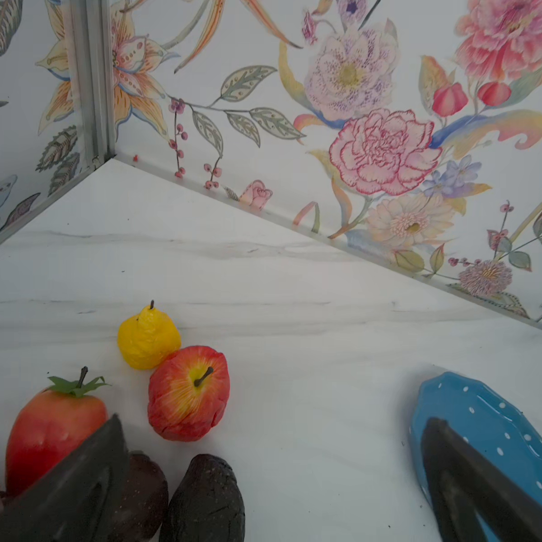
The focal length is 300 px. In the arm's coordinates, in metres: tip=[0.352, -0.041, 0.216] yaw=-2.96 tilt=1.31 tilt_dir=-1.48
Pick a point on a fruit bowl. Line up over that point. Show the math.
Fruit bowl: at (469, 399)
Going straight down, the gripper lands at: (198, 526)
Gap right in the picture ≈ 0.320 m
Gap up in the picture ≈ 0.135 m
Picture right, in the arm's axes = (cos(yaw), sin(yaw)) = (cos(-2.96), sin(-2.96)) = (-0.984, -0.181)
Picture up, in the arm's axes = (-sin(yaw), cos(yaw)) = (0.181, -0.984)
Move = gap right · picture right + gap up · picture up = 0.320 · (-0.984, -0.181) + 0.135 · (0.181, -0.984) = (-0.290, -0.191) m
Goal = tip + move = (0.352, -0.041) + (-0.290, -0.191) = (0.062, -0.232) m
Distance to move = √((-0.290)² + (-0.191)²) = 0.347 m
Lined up already (within 0.02 m)? 0.347 ≥ 0.02, so no
